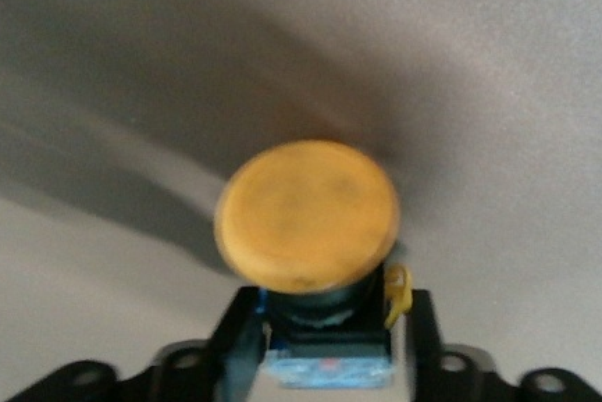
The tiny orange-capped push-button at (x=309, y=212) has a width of 3.9 centimeters.
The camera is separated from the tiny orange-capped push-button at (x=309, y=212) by 11.2 centimeters.
